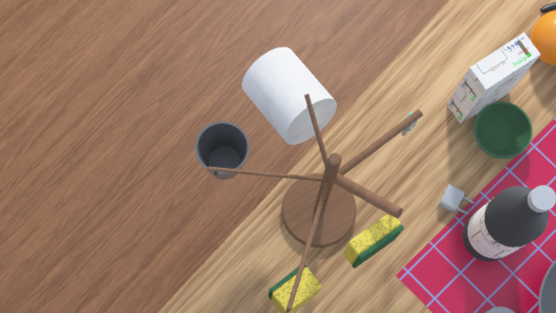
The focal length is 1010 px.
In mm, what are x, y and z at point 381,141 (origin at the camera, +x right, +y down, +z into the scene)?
(133, -19, 1292)

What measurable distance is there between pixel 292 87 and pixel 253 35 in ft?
4.16

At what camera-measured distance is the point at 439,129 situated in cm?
152.8

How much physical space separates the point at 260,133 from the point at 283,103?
3.911ft

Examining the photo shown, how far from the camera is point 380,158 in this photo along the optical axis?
1.52 meters

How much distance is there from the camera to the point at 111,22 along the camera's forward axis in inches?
99.07

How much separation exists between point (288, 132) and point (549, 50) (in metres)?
0.47

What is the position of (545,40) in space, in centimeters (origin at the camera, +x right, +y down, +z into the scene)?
(39.5, -17.2, 149.7)

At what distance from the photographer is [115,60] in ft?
8.18

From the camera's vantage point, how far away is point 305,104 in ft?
4.12

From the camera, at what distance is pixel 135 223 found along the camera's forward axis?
2.40m

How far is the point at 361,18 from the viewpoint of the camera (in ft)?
8.30

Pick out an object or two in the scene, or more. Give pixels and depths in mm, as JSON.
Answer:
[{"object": "sponge", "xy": [303, 294], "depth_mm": 1272}, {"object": "plug", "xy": [453, 199], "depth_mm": 1484}, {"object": "cup", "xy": [222, 148], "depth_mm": 1321}]

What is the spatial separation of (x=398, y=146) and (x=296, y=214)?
7.46 inches

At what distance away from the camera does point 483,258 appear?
146.3cm
